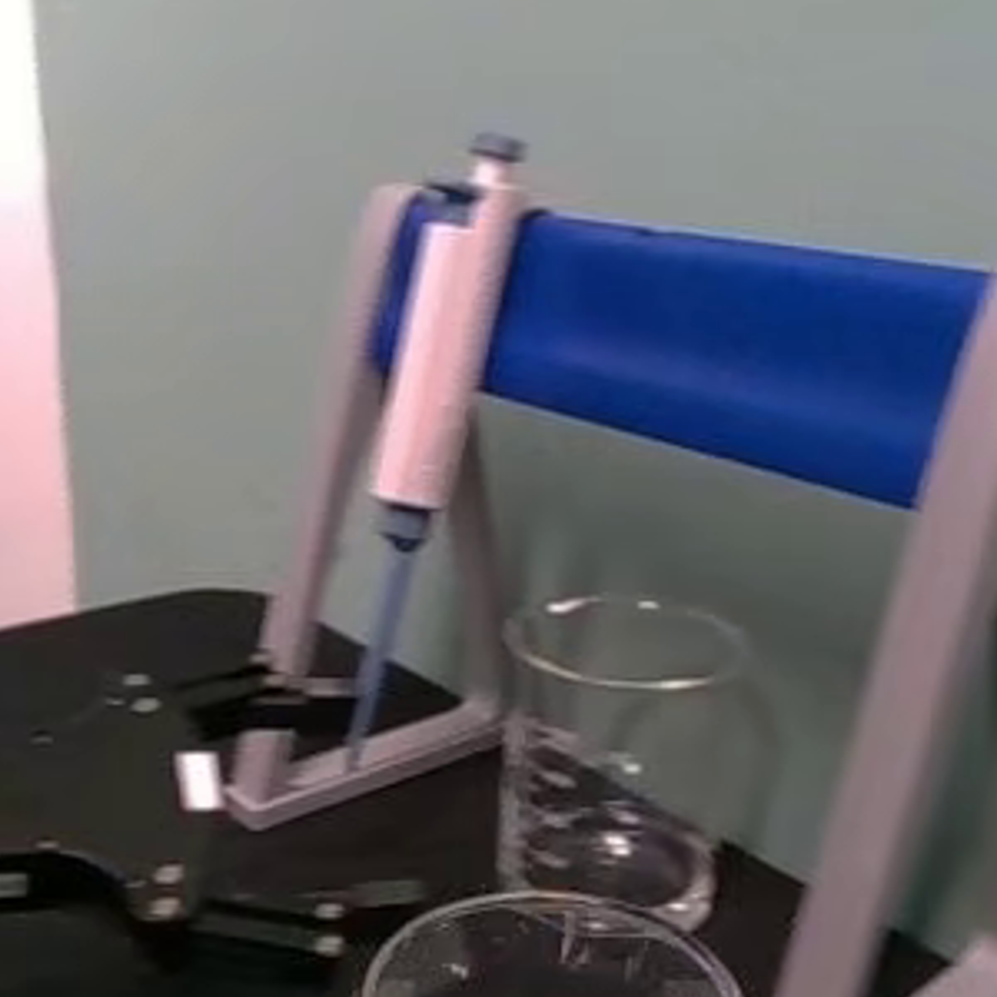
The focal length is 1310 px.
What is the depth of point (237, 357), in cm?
83.0
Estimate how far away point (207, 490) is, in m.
0.895
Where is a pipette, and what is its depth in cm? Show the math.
Location: (460, 267)
Edge pixels: (379, 439), (460, 459)
Size in the image = √((460 - 379)² + (459 - 439)²) = 83 px
Actual size ≈ 3.1 cm
Distance = focal length × actual size / size in the image = 1310 × 3.1 / 83 = 48.9 cm
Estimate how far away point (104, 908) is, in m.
0.338
